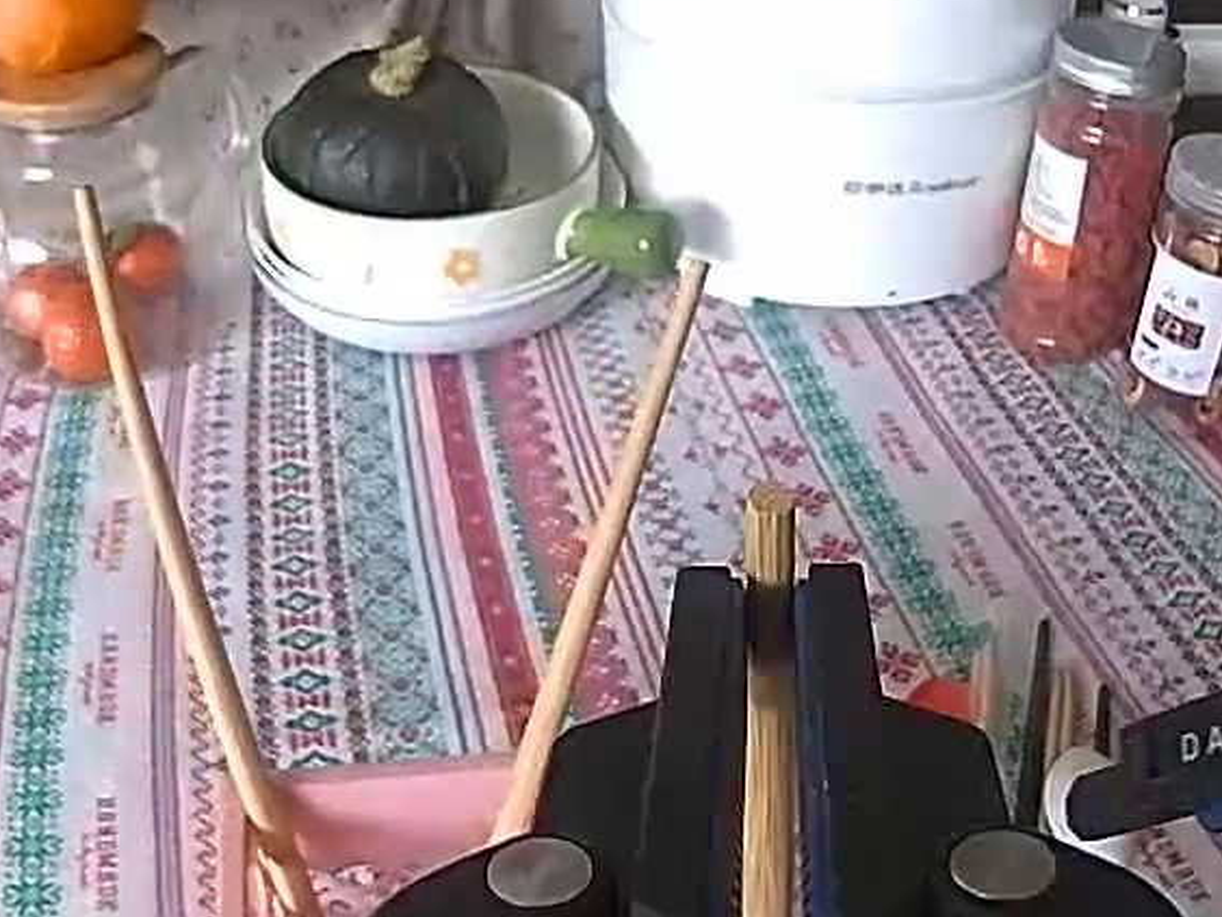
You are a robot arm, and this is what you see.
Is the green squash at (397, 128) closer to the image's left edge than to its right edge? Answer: yes
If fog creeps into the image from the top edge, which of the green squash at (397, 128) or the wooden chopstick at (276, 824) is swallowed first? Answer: the green squash
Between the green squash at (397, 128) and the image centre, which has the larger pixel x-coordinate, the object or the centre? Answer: the centre
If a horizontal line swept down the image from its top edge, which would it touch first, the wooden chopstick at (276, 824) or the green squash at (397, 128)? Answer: the green squash
